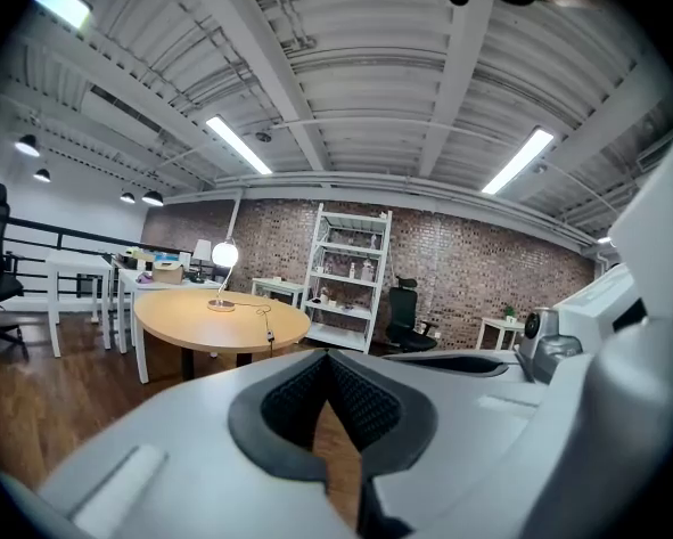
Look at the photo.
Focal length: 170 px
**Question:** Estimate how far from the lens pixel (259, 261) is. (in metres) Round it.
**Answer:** 3.19 m

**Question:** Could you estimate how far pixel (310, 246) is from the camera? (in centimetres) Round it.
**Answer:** 303 cm

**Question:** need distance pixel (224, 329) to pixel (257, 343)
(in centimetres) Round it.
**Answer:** 17 cm

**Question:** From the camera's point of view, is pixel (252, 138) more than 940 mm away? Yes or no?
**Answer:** Yes

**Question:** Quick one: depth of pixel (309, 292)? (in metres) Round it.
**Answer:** 2.83 m

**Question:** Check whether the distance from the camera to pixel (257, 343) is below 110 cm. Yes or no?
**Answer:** Yes

